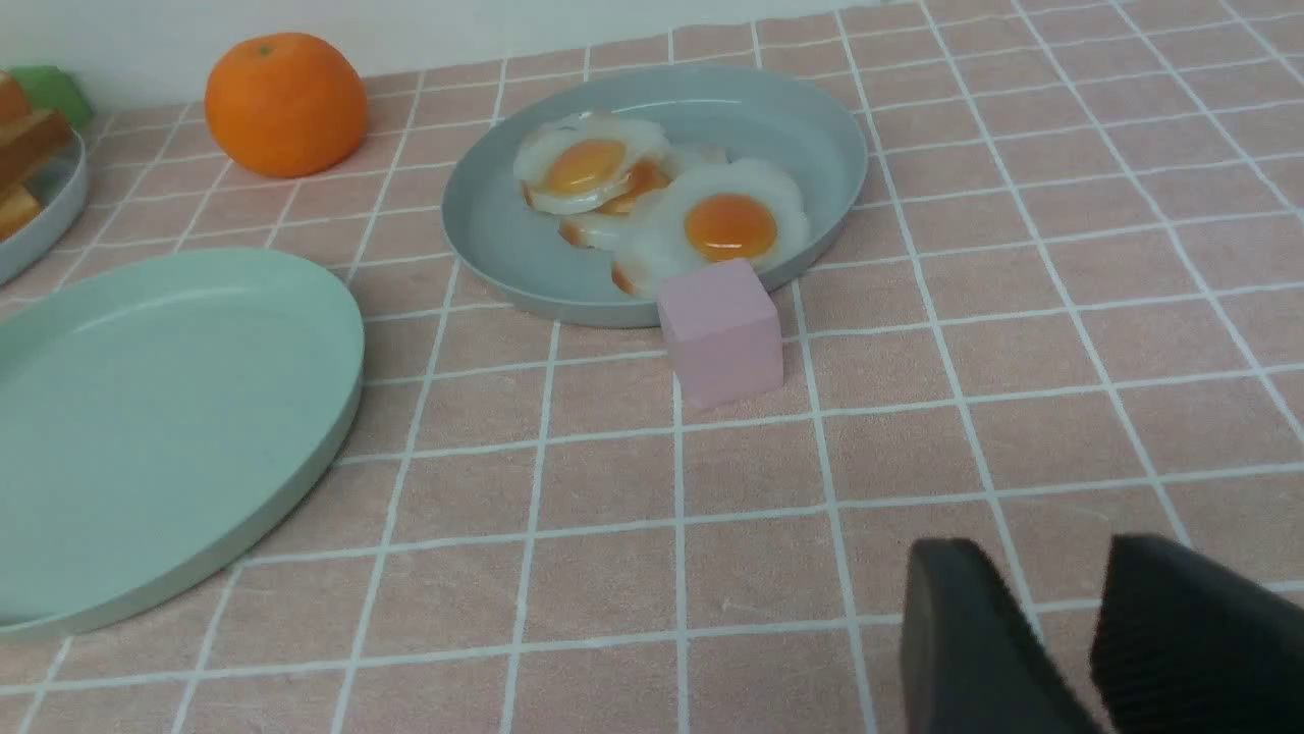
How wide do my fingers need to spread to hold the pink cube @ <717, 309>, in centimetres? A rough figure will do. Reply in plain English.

A gripper closing on the pink cube @ <717, 309> needs an opening of about 4 centimetres.

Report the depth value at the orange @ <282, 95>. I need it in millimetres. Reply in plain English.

The camera sees the orange @ <282, 95> at a depth of 444 millimetres.

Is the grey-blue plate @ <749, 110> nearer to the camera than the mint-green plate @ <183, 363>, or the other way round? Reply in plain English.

Of the two, the mint-green plate @ <183, 363> and the grey-blue plate @ <749, 110>, the one nearest the camera is the mint-green plate.

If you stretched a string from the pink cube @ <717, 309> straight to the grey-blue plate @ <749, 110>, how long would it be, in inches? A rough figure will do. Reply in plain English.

The distance of the pink cube @ <717, 309> from the grey-blue plate @ <749, 110> is about 7 inches.

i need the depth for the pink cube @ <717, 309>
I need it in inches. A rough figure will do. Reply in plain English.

Looking through the camera, the pink cube @ <717, 309> is about 12 inches away.

